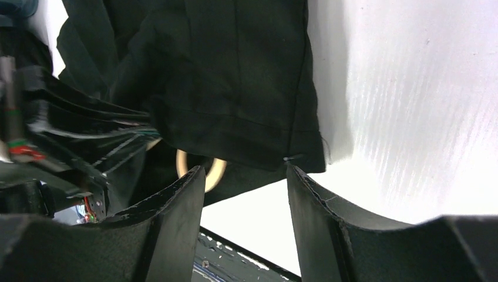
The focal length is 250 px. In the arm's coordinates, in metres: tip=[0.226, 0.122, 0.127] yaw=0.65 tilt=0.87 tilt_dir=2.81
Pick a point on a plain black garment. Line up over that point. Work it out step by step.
Plain black garment: pixel (202, 61)
Going straight down, the gripper lands at: (303, 143)
Gap right in the picture ≈ -0.087 m
Gap up in the picture ≈ 0.071 m
Picture right, in the arm's axes = (cos(yaw), sin(yaw)) = (cos(0.65), sin(0.65)) = (0.796, 0.605)
Picture up, in the arm's axes = (-sin(yaw), cos(yaw)) = (-0.605, 0.796)
Move = gap right · picture right + gap up · picture up = -0.087 · (0.796, 0.605) + 0.071 · (-0.605, 0.796) = (-0.112, 0.004) m
New position = tip + move = (0.226, 0.122) + (-0.112, 0.004) = (0.114, 0.126) m
Distance to move = √((-0.112)² + 0.004²) = 0.112 m
Lined up already (within 0.02 m)? 0.112 ≥ 0.02, so no
